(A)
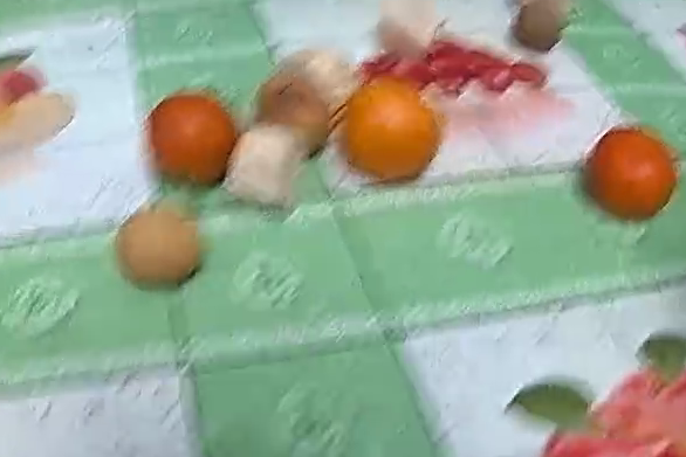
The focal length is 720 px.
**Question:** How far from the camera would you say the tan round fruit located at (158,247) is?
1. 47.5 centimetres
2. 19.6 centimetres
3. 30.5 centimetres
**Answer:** 2. 19.6 centimetres

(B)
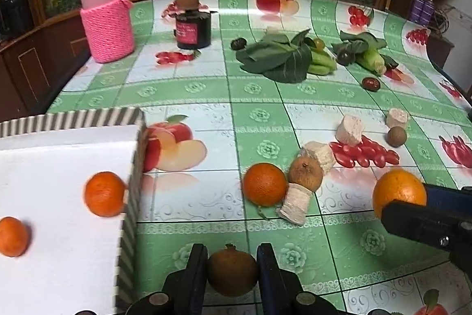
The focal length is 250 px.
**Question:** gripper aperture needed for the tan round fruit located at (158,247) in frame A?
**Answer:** 2.5 centimetres

